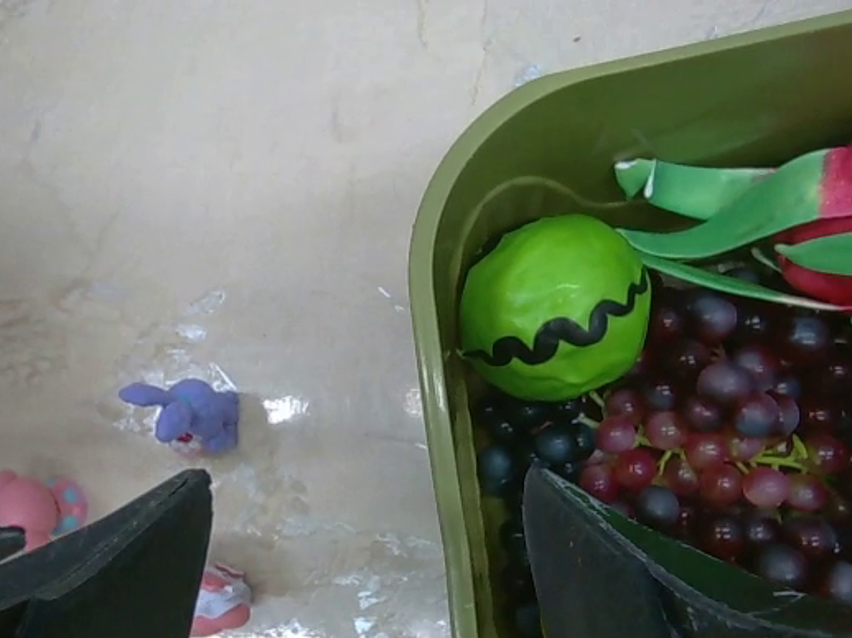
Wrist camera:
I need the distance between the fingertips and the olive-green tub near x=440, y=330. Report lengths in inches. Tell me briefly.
3.8 in, roughly.

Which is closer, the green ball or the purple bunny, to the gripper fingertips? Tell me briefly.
Closer one's the green ball.

